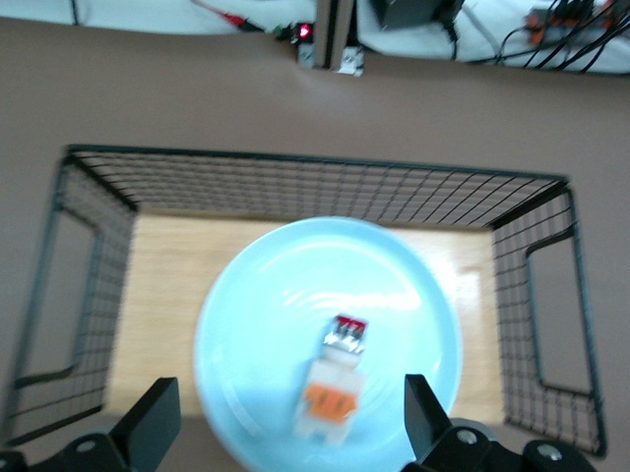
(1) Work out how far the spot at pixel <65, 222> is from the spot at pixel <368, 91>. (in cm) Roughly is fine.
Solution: Approx. 42cm.
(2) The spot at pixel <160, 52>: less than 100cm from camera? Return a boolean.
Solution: True
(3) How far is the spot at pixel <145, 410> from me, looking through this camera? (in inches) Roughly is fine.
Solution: Approx. 5in.
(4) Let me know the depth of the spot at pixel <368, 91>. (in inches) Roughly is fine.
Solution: Approx. 21in.
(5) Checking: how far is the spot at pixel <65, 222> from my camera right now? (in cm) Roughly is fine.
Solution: Approx. 45cm.
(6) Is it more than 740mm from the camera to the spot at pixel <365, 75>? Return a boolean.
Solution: False
